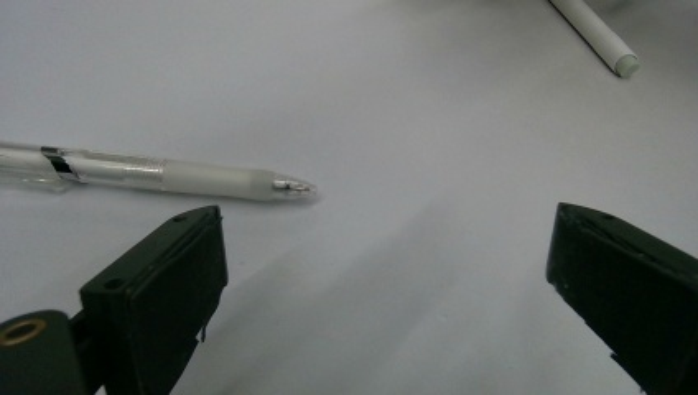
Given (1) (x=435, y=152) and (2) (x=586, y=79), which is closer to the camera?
(1) (x=435, y=152)

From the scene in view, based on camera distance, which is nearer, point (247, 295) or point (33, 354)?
point (33, 354)

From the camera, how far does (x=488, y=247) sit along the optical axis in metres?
0.14

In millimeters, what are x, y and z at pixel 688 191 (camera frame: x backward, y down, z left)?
(-167, -2, -161)

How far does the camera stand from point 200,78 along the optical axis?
0.17 meters

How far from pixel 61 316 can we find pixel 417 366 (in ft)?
0.31

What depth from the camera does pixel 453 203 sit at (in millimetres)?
147

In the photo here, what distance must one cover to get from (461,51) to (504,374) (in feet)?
0.55

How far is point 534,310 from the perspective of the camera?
12.7 cm

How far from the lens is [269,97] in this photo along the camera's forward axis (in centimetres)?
16.5

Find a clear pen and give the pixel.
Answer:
(157,175)

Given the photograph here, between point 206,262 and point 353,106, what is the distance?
0.11 metres

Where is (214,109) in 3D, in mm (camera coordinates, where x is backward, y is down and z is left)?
(-157, -39, 59)

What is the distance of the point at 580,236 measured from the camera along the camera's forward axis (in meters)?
0.08

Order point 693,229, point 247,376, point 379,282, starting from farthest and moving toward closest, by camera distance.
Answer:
point 693,229
point 379,282
point 247,376

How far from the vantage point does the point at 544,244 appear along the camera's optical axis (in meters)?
0.14

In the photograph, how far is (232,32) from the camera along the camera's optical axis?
0.19 metres

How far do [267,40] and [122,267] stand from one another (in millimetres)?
157
